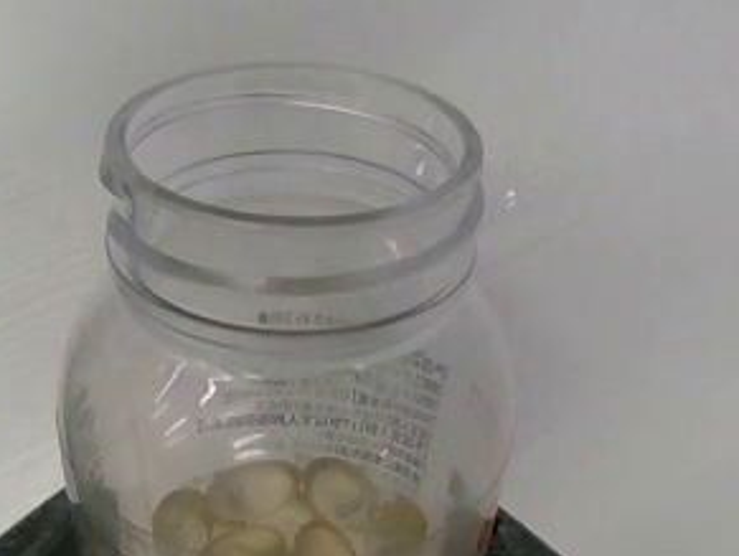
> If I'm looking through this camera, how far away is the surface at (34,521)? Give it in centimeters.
12.4 cm
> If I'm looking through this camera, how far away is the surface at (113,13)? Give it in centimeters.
36.8 cm
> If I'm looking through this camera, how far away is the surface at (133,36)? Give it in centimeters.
36.8 cm
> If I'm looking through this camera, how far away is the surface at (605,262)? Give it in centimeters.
37.7 cm
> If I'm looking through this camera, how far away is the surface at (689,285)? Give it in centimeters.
38.0 cm
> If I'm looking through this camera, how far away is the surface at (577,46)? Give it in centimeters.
38.9 cm
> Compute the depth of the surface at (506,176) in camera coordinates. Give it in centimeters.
37.7 cm
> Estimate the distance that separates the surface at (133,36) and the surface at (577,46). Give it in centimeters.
16.4 cm
